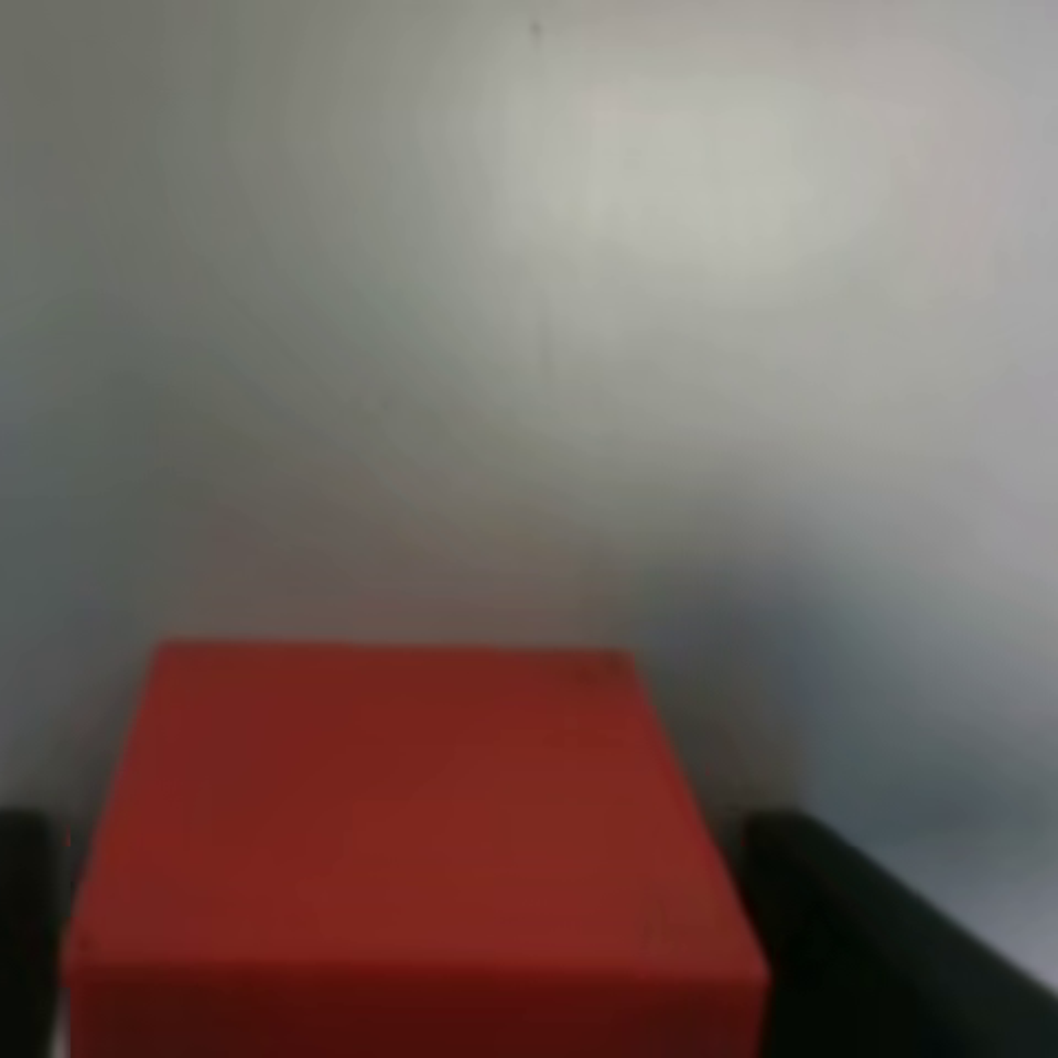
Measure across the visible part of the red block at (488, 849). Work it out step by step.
Real size ≈ 4.5 cm
Edge pixels: (93, 849), (715, 849)
Size in the image = 715 − 93 = 622 px
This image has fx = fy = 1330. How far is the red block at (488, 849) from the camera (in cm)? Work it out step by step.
Depth = focal length × real size ÷ size in the image = 1330 × 4.5 ÷ 622 = 9.6 cm
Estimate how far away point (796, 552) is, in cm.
11.6
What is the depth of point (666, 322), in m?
0.11
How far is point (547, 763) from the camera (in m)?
0.10
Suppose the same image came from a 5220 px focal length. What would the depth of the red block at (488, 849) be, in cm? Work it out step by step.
Depth = focal length × real size ÷ size in the image = 5220 × 4.5 ÷ 622 = 37.8 cm
